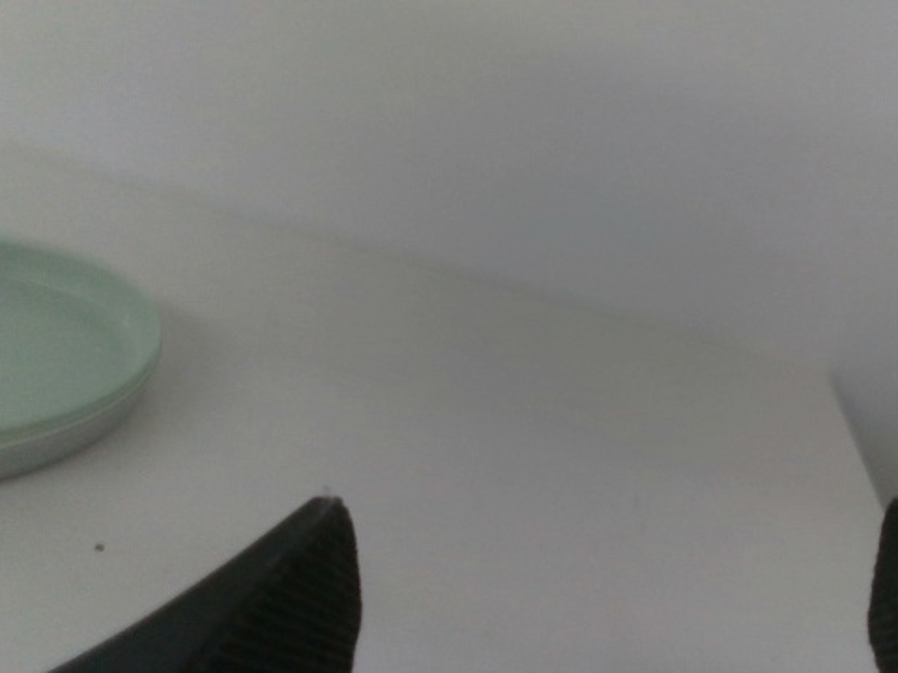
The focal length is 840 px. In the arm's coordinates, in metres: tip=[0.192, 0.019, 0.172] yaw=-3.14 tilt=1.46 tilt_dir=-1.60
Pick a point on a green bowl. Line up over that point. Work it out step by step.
Green bowl: at (40, 346)
Where the gripper would land: below the picture
Gap right in the picture ≈ -0.225 m
Gap up in the picture ≈ 0.271 m
Picture right, in the arm's axes = (cos(yaw), sin(yaw)) = (cos(-3.14), sin(-3.14)) = (-1.000, -0.002)
Picture up, in the arm's axes = (-sin(yaw), cos(yaw)) = (0.002, -1.000)
Move = gap right * picture right + gap up * picture up = -0.225 * (-1.000, -0.002) + 0.271 * (0.002, -1.000) = (0.226, -0.271) m
New position = tip + move = (0.192, 0.019) + (0.226, -0.271) = (0.418, -0.252) m
Distance to move = sqrt(0.226^2 + (-0.271)^2) = 0.353 m
Lined up already (within 0.02 m)? 0.353 >= 0.02, so no
